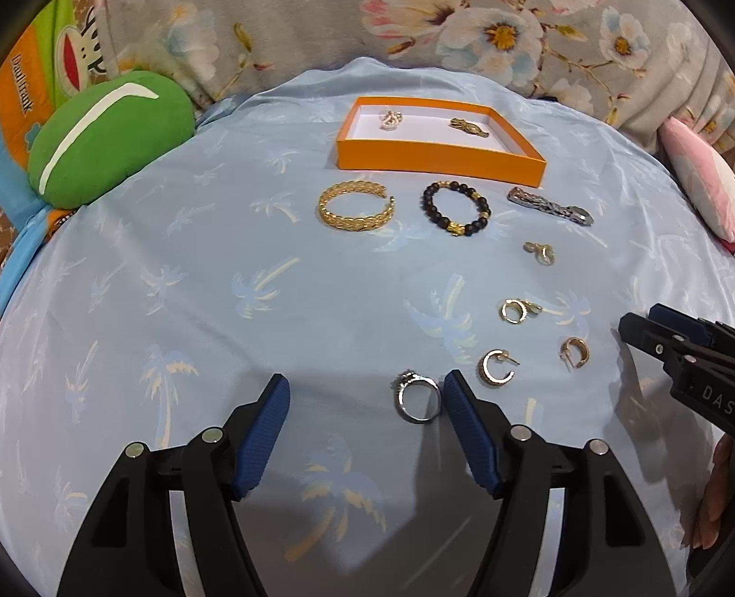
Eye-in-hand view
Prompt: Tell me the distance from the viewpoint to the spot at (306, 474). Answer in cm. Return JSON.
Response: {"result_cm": 9.9}

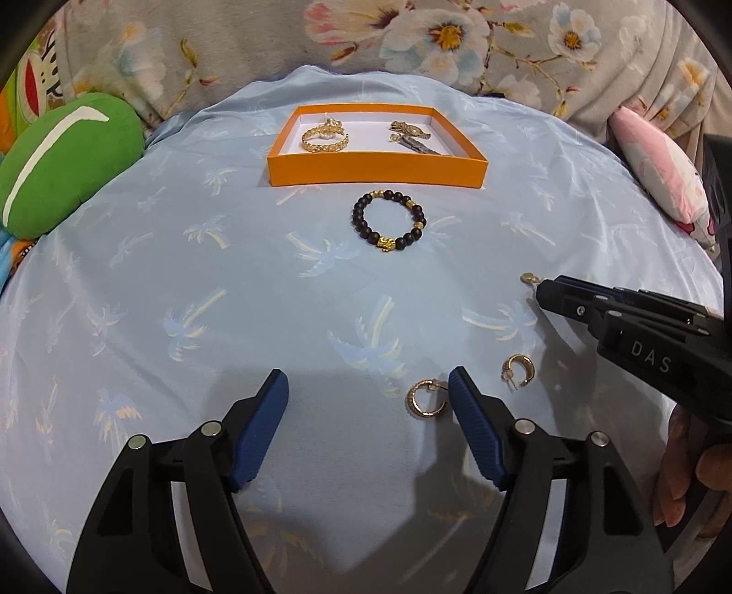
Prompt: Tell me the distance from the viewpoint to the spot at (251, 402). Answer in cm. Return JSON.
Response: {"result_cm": 8.6}

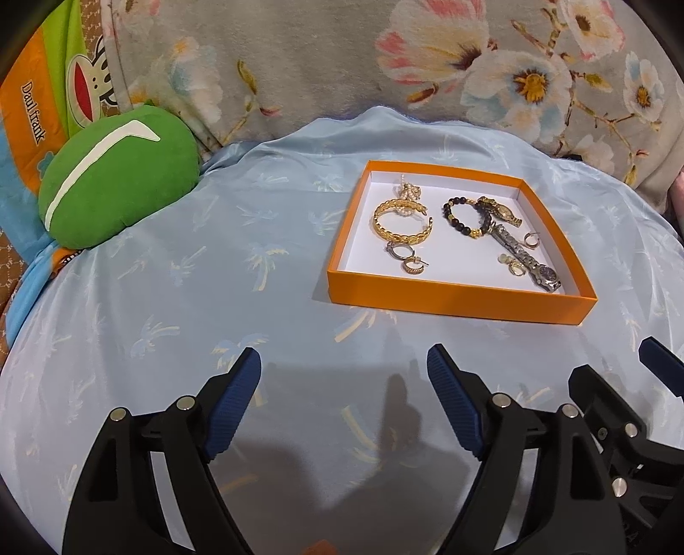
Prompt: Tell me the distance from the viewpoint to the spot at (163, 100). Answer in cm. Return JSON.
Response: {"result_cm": 35.4}

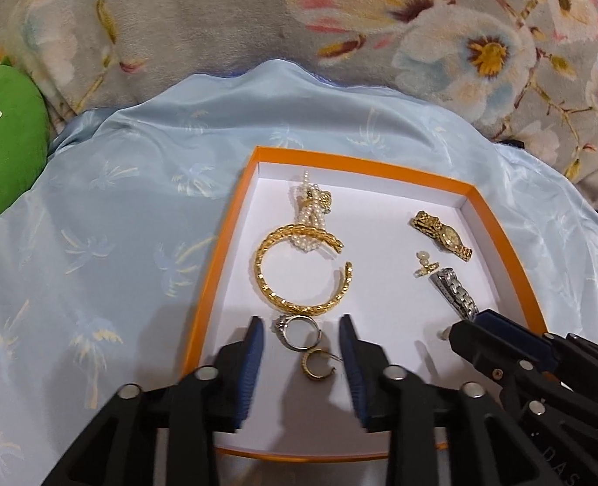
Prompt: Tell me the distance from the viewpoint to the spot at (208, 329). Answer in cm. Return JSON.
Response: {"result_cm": 11.7}

